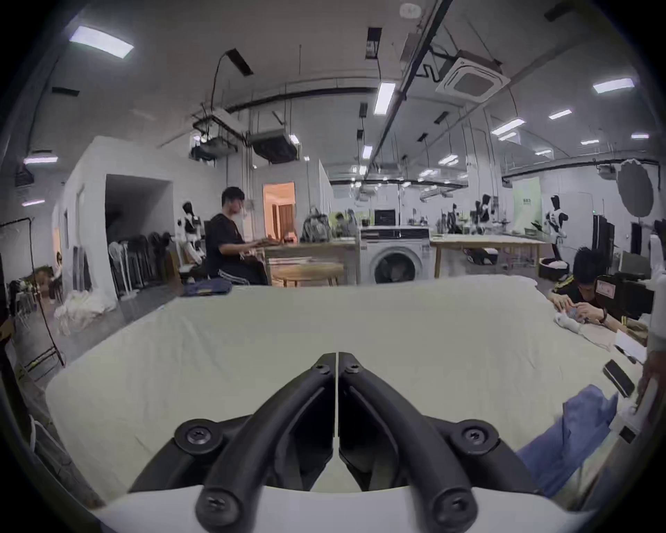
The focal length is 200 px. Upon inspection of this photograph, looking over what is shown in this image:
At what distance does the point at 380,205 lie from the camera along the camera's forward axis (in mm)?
8003

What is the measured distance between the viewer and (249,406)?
11.94 inches

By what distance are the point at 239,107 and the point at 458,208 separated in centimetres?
709.5

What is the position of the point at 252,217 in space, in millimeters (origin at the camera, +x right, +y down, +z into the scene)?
(-2723, -1669, 6193)

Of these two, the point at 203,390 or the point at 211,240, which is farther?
the point at 211,240

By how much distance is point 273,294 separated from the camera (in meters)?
0.946

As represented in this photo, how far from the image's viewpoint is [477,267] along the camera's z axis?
3650mm

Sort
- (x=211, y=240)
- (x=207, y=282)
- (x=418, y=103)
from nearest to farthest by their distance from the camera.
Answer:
(x=207, y=282) → (x=211, y=240) → (x=418, y=103)

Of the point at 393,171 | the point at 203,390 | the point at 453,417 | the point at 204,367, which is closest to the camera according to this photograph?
the point at 453,417

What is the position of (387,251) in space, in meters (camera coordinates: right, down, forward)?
(0.429, -0.125, 1.522)

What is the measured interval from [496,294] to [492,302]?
0.135 m

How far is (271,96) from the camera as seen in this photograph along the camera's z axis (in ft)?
9.729

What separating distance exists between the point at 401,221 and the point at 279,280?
23.857ft

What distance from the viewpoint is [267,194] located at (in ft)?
21.111

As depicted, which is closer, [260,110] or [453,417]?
[453,417]

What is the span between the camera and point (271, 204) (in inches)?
258.03

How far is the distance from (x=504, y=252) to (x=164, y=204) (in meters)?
8.237

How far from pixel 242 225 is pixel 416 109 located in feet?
24.034

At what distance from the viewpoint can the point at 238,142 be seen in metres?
5.008

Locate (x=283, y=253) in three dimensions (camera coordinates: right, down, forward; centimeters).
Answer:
(-44.3, -11.6, 173.3)

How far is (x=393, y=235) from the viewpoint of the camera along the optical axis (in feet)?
4.881

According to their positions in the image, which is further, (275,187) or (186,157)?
(275,187)

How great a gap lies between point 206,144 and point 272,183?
8.490ft
